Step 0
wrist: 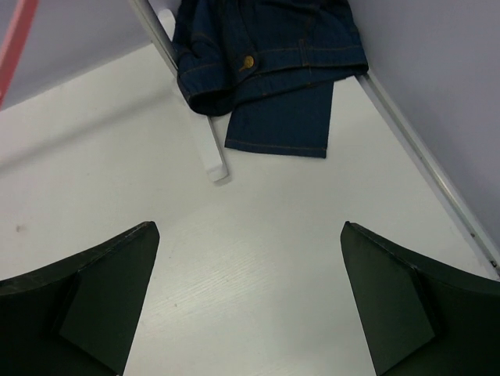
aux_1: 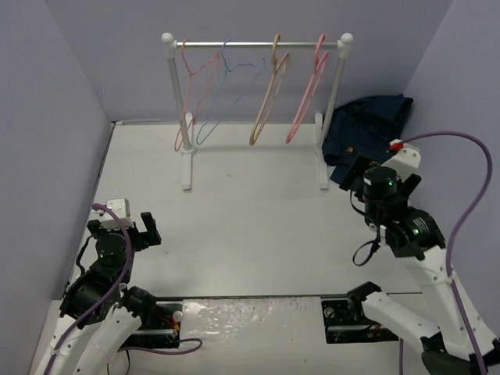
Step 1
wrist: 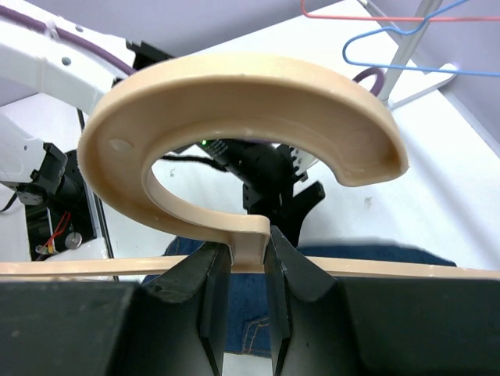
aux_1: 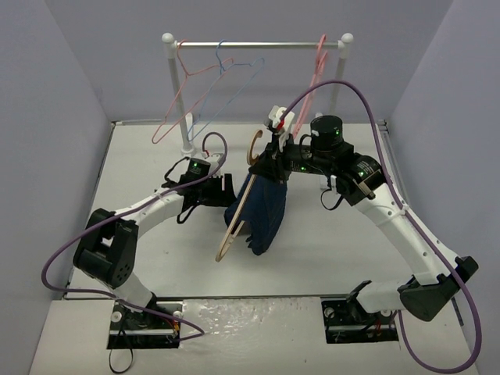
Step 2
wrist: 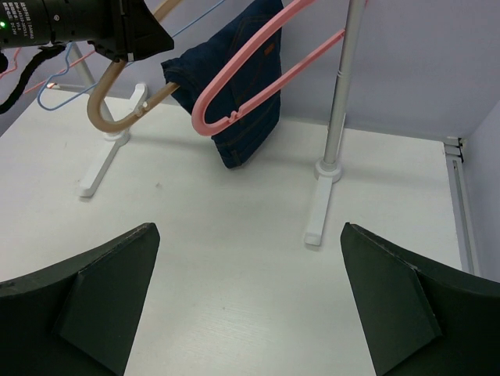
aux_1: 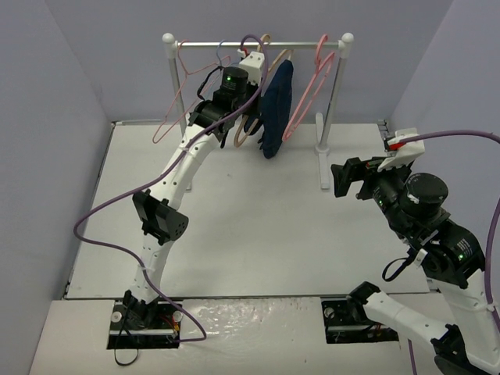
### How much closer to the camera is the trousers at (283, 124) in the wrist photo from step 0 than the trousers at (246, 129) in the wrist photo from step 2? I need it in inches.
4.8 in

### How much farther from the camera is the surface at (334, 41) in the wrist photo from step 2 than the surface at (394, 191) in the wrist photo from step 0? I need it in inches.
3.4 in

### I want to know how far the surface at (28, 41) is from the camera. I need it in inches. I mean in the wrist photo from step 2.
10.6 in

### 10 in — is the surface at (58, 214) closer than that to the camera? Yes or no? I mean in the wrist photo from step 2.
no

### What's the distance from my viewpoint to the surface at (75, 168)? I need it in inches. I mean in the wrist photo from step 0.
20.9 in

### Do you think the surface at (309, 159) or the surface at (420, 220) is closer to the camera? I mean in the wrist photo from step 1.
the surface at (309, 159)

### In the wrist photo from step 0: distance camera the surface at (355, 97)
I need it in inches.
19.5 in

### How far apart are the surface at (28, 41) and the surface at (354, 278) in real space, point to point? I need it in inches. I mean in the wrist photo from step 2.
12.7 in

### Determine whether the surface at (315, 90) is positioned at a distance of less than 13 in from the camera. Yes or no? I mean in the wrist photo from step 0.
no

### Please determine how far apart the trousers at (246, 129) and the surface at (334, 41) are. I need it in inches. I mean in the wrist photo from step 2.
8.7 in

